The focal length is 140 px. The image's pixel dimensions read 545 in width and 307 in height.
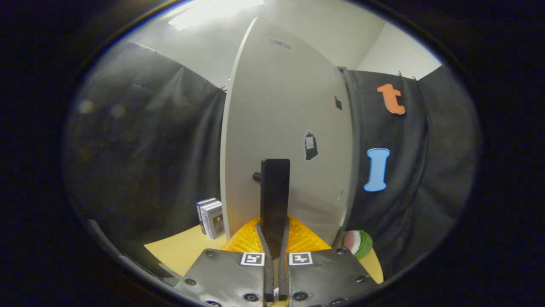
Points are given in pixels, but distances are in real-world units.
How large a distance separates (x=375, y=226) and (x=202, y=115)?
1.61 meters

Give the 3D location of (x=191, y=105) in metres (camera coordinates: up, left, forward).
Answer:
(0.437, 0.604, 0.803)

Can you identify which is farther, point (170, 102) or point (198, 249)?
point (170, 102)

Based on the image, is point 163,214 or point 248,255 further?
point 163,214

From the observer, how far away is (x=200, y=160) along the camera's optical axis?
931 millimetres

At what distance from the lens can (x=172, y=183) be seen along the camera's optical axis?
712 millimetres

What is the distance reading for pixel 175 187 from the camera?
2.387ft

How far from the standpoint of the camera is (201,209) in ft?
2.09

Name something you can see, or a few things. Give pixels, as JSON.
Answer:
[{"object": "shoe cabinet door", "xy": [285, 140]}, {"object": "yellow tabletop", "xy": [182, 251]}, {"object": "dark upright handle", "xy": [274, 196]}, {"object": "short dark peg", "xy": [256, 176]}, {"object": "black cloth wall", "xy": [148, 140]}, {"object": "dark tag", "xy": [311, 146]}]

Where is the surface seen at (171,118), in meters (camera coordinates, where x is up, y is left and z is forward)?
(0.296, 0.667, 0.676)

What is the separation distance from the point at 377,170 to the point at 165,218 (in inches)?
55.60

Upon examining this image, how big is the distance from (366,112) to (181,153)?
124.9 cm

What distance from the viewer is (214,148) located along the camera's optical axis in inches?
41.41

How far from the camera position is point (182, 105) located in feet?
2.38

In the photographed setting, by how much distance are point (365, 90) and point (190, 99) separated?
48.28 inches

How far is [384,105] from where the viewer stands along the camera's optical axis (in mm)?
646

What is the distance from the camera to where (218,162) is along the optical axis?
108.5 centimetres
